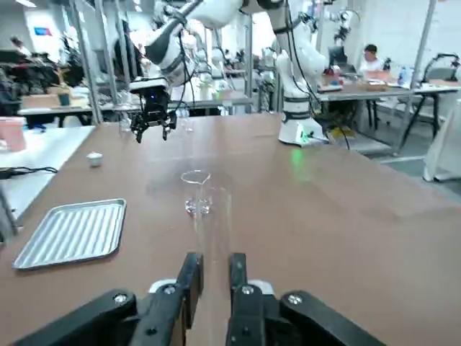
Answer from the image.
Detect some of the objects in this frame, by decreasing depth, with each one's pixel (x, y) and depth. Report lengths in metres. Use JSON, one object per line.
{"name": "cardboard box", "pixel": [367, 86], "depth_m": 2.947}
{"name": "cardboard box", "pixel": [50, 100], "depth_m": 2.321}
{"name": "pink plastic container", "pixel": [11, 128], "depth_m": 1.270}
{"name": "small white cup", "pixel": [95, 159], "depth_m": 1.076}
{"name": "clear glass cup", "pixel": [196, 182], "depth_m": 0.937}
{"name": "silver metal tray", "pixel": [91, 230], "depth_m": 0.680}
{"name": "clear glass cup", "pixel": [212, 229], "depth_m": 0.149}

